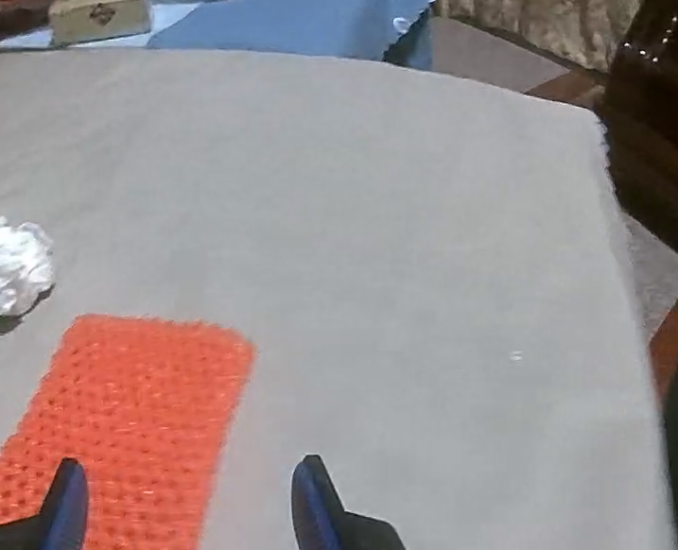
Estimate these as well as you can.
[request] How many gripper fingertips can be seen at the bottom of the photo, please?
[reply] Two fingertips
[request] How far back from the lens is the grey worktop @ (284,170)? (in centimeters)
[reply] 40.9 centimeters
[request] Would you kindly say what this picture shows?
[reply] It shows a gripper's view of a pale grey surface with an orange textured rectangle and a crumpled white object on it.
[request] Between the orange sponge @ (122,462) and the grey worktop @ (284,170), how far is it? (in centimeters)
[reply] 24.8 centimeters
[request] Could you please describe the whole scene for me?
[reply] A pale grey cloth-like surface fills most of the view, with a bright orange textured rectangle at the lower left and a crumpled white object at the left edge. Two dark gripper fingertips with blue inner sides reach in from the bottom. Beyond the surface there are a blue area, a small tan block-like object and some brown and patterned things in the background.
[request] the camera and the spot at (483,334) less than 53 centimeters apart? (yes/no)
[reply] yes
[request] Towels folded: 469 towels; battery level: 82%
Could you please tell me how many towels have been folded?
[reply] 469 towels have been folded.
